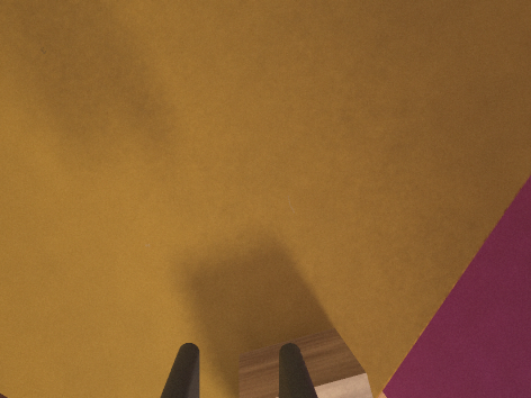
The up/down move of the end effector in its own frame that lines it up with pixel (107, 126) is 8.1 centimeters up.
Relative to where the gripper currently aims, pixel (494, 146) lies 11.7 centimeters to the right and 7.2 centimeters up.
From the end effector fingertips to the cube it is 5.2 centimeters.
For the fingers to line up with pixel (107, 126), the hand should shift 6.0 centimeters to the left.
